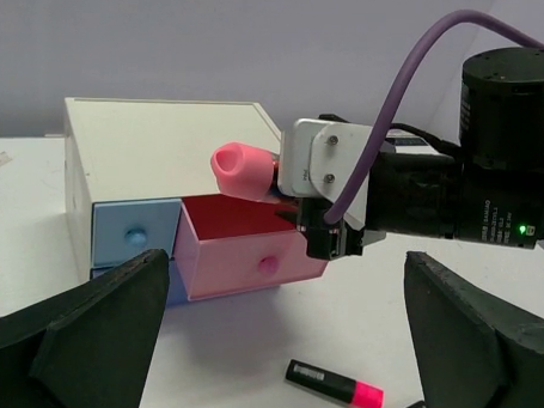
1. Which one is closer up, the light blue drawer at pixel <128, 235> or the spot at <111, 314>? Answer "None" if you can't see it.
spot at <111, 314>
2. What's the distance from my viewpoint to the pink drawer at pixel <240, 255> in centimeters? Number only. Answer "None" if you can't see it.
42.5
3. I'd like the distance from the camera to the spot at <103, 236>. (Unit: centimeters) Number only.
42.0
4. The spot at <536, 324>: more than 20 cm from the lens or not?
No.
